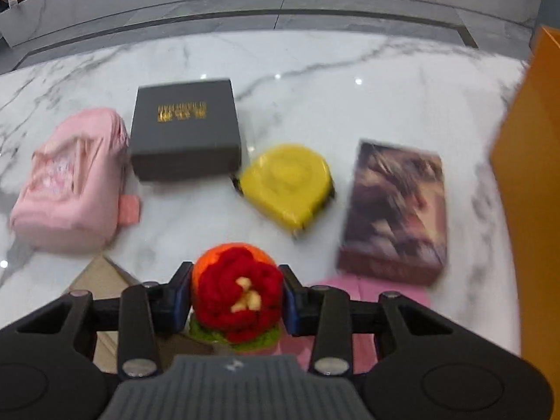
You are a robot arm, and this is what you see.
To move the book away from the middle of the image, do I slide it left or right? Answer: Right.
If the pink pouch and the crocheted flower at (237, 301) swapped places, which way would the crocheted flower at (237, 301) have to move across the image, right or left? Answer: Left.
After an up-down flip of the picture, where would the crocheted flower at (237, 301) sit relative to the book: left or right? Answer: Left.
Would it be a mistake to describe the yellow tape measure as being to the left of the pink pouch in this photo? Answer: Yes.
